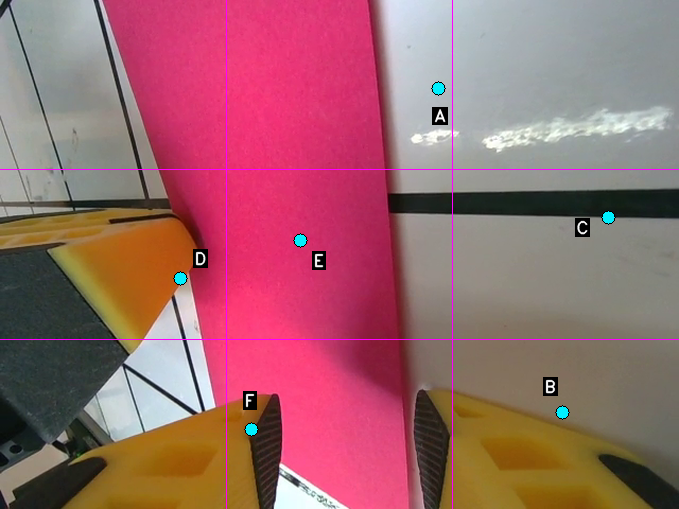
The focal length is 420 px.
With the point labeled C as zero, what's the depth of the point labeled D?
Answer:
0.072 m
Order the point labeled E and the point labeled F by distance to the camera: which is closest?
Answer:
the point labeled F
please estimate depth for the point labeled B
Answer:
0.073 m
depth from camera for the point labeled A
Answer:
0.071 m
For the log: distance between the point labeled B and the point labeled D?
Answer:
0.109 m
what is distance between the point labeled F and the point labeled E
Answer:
0.049 m
